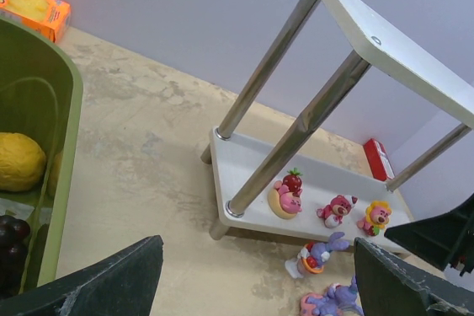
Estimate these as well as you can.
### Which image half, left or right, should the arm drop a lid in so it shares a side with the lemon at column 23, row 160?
left

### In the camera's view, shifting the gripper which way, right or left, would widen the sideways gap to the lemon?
right

